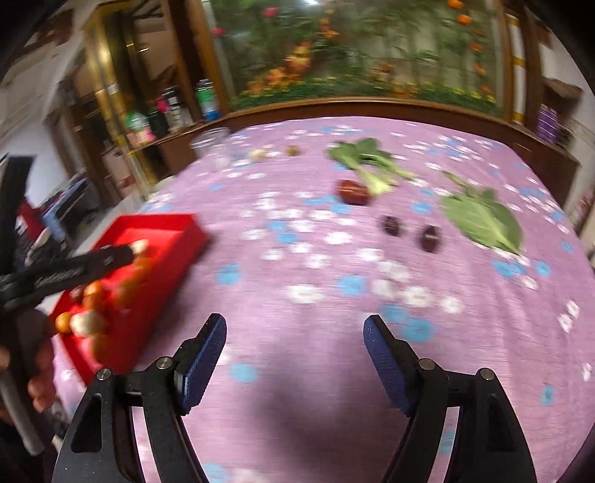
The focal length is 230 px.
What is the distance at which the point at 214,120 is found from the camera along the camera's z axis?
1.285 meters

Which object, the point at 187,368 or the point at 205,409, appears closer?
the point at 187,368

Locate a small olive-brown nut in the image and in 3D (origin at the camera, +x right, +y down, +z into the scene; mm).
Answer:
(292, 149), at (-3, -215, 425)

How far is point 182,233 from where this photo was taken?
0.738 ft

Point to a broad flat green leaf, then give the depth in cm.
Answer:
(483, 219), 20.3 cm

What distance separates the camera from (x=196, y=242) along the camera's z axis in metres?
0.246

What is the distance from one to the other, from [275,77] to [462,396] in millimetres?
1500

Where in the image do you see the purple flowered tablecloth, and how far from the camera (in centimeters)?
(297, 260), 23.2 centimeters

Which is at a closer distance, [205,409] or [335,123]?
[205,409]

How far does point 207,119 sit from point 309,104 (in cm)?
72.9

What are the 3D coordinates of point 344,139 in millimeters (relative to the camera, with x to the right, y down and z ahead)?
(114, -264, 461)

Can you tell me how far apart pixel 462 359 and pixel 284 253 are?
199 mm

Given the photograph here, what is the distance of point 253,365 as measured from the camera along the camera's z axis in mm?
163

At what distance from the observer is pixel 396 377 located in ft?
0.219

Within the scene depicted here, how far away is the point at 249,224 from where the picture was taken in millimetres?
292

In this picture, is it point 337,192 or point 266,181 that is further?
point 266,181

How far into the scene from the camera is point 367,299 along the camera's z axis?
0.608 feet

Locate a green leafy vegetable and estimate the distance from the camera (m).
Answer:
(366, 163), 0.351 m

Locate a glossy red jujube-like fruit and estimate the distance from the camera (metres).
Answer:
(353, 191), 0.268 metres

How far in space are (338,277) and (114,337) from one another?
0.220 meters

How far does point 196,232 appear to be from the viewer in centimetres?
24.5

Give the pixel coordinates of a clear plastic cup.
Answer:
[213, 148]

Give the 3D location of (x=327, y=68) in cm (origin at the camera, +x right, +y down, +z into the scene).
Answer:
(19.0, -107.5, 96.9)
